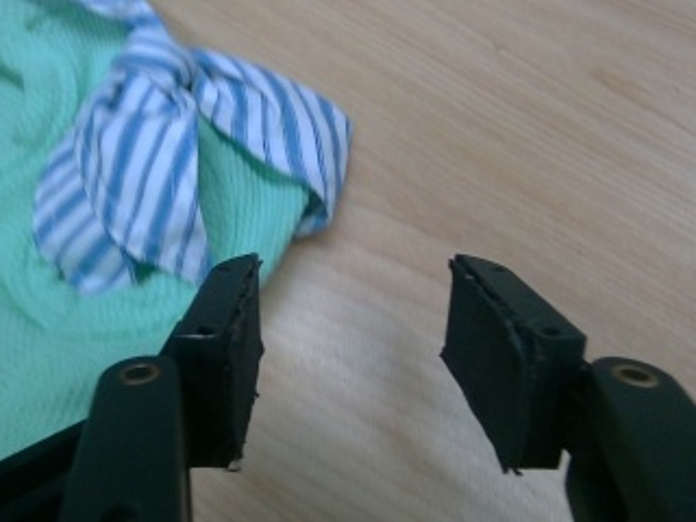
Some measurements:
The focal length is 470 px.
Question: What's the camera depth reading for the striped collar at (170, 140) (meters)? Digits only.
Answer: 0.128

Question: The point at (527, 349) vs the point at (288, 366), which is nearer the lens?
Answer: point at (527, 349)

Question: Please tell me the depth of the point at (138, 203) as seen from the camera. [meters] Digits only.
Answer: 0.123

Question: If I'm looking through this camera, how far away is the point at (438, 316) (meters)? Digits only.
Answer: 0.140

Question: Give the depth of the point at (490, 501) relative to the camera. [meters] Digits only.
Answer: 0.122

